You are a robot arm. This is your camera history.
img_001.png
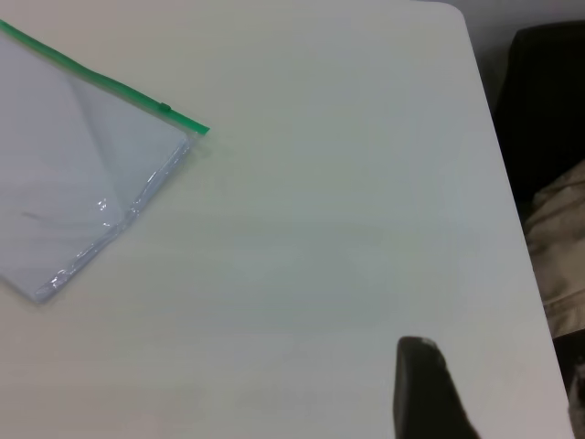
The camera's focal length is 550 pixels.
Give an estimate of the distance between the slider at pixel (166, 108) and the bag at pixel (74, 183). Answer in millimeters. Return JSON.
{"result_mm": 132}

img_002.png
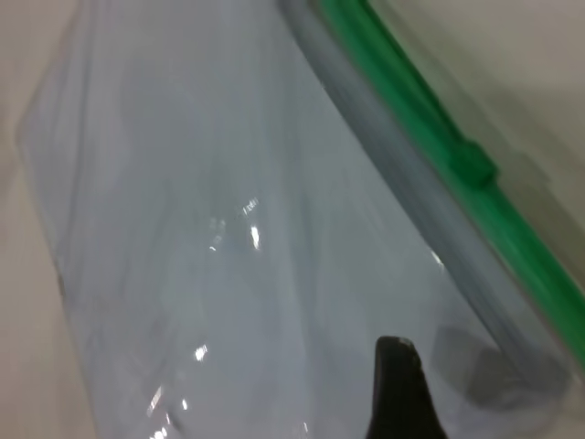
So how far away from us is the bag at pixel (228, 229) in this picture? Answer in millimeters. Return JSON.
{"result_mm": 220}

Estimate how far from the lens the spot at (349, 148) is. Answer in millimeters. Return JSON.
{"result_mm": 182}

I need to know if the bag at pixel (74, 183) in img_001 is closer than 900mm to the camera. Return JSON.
{"result": true}

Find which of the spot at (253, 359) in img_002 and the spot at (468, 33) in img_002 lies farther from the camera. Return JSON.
{"result": "spot at (253, 359) in img_002"}

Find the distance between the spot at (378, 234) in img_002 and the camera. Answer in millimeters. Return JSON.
{"result_mm": 173}

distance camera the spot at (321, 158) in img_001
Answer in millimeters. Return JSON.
{"result_mm": 602}

